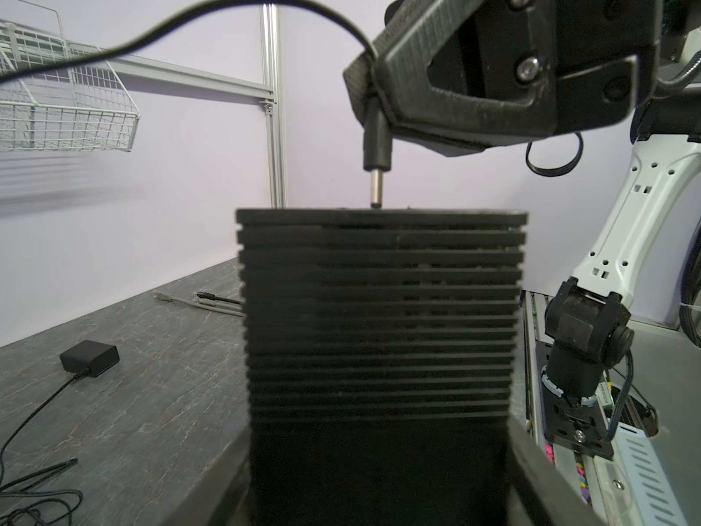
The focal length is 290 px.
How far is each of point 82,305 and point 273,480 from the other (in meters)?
0.68

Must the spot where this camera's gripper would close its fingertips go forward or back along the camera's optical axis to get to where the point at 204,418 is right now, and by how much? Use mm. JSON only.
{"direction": "forward", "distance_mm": 270}

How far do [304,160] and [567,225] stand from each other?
2.274 feet

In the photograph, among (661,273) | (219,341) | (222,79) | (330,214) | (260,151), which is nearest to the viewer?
(330,214)

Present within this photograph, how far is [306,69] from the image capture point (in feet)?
2.60

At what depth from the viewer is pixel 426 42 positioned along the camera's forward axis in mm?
78

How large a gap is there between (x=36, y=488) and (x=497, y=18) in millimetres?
479

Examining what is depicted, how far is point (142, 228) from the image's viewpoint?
2.103 ft

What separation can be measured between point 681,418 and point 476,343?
0.53 metres

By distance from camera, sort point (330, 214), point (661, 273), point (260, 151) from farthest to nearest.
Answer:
point (260, 151), point (661, 273), point (330, 214)

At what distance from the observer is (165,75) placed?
598 millimetres

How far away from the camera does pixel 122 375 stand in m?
0.42

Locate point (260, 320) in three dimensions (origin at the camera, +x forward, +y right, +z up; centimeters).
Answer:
(6.9, -2.0, -1.2)

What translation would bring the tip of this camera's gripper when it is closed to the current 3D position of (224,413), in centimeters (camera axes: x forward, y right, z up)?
(27.5, -15.6, -11.8)

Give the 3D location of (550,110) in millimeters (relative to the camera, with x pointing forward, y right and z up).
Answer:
(106, 76, 54)

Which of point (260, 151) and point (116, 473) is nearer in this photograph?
point (116, 473)

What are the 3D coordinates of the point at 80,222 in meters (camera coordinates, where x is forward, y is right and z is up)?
(0.554, -0.466, 0.066)

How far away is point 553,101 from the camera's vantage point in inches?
4.15

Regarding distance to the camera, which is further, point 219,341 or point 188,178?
point 188,178

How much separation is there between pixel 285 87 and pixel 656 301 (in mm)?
1014

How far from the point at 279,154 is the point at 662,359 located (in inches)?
38.15

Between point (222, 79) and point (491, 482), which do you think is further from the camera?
point (222, 79)

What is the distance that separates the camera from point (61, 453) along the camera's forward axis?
1.080ft

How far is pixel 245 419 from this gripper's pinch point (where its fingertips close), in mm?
321

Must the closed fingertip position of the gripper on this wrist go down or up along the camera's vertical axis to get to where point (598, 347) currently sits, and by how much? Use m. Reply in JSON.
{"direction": "down", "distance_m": 0.042}

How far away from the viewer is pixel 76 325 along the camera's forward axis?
527 mm

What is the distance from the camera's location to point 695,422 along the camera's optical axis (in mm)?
356
